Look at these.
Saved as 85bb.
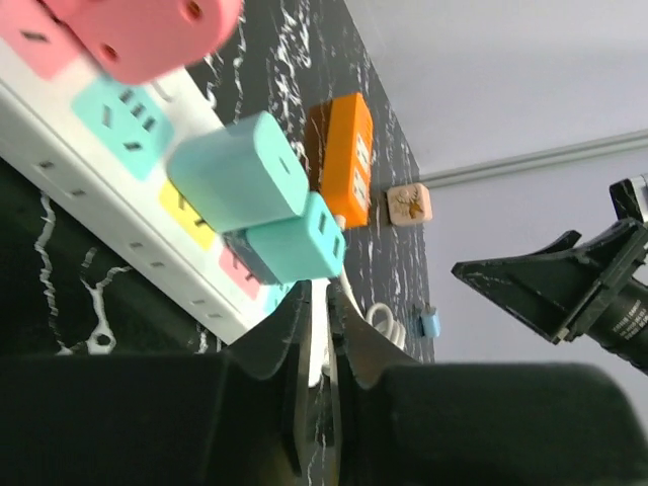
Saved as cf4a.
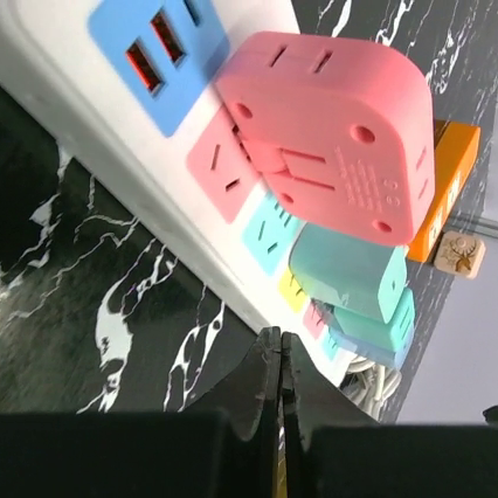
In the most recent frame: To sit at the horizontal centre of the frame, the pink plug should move left.
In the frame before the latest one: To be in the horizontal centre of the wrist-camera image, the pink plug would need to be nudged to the right.
